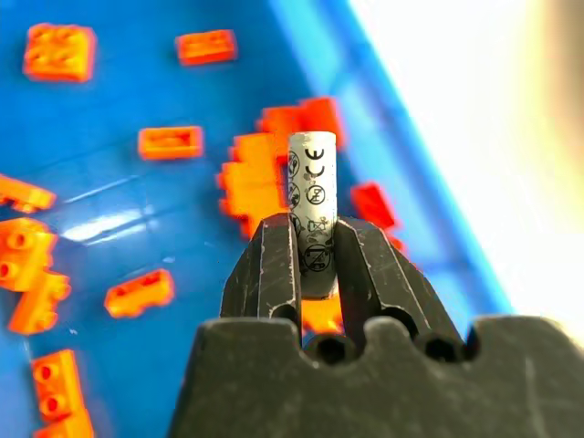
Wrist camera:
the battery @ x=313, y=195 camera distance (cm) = 10.1
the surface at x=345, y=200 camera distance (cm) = 21.4
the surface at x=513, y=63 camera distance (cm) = 26.0
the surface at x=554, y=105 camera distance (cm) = 25.6
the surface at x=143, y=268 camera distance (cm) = 19.2
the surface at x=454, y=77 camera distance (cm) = 25.2
